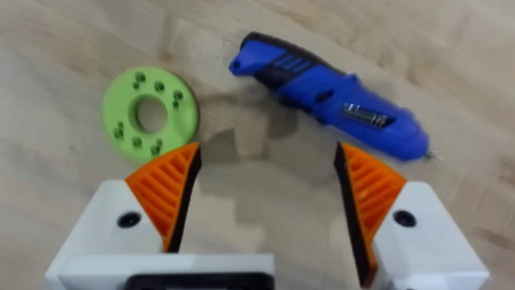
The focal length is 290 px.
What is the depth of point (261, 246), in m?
0.311
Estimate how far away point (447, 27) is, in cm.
28.9
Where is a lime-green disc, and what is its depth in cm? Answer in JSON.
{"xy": [150, 110], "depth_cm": 28.6}
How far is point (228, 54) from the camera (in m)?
0.287
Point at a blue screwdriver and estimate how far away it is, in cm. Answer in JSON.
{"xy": [330, 92], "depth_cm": 25.5}
